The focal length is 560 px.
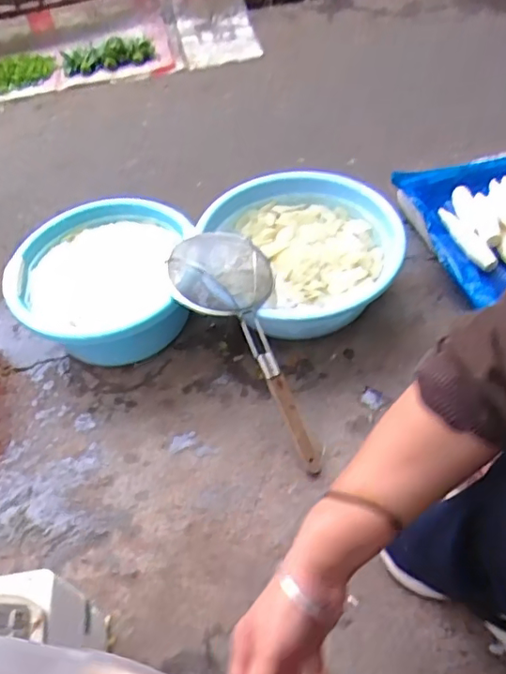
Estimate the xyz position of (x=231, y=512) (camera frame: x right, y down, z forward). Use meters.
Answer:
(-0.033, 0.273, 0.869)

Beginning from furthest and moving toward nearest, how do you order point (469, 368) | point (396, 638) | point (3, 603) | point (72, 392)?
point (72, 392) > point (396, 638) > point (3, 603) > point (469, 368)

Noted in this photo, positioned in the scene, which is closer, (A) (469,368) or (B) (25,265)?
(A) (469,368)

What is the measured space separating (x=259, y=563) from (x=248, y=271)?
0.523 metres

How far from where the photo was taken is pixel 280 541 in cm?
84.0

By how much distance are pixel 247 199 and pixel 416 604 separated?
2.594 ft

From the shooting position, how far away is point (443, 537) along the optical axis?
0.477 metres

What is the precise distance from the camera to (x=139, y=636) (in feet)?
2.516

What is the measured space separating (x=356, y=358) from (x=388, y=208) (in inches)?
13.44

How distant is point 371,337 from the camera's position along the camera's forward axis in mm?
1072

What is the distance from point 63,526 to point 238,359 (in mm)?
413

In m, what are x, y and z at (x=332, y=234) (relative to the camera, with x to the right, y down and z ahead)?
(0.160, -0.205, 1.117)

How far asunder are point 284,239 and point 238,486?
521 mm

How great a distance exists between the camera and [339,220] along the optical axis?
114.8 cm

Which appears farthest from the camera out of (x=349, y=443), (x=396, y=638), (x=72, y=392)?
(x=72, y=392)

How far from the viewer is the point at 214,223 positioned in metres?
1.166

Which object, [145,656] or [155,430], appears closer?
[145,656]

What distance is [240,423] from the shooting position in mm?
985

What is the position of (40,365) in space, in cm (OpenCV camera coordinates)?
(-41.0, 5.4, 108.0)

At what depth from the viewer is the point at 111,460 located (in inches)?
37.08

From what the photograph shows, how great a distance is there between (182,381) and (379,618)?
19.88 inches

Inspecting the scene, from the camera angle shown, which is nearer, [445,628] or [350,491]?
[350,491]

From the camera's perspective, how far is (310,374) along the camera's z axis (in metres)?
1.013
